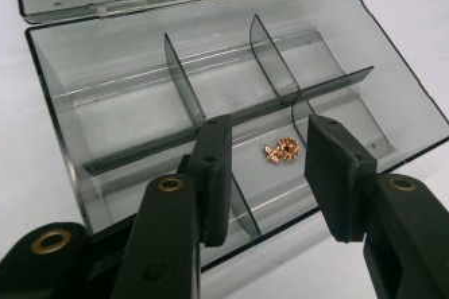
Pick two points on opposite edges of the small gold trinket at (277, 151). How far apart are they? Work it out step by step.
Physical size ≈ 2.1 cm
Opposite edges: (266, 154), (298, 146)
Apparent size = √((298 - 266)² + (154 - 146)²) = 33 px
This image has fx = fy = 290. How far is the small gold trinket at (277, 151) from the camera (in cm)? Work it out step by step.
Distance = focal length × physical size / apparent size = 290 × 2.1 / 33 = 18.5 cm
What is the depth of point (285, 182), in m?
0.172
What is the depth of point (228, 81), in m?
0.189
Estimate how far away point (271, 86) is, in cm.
19.6
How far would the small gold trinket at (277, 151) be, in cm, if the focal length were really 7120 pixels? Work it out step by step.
Distance = focal length × physical size / apparent size = 7120 × 2.1 / 33 = 453.1 cm
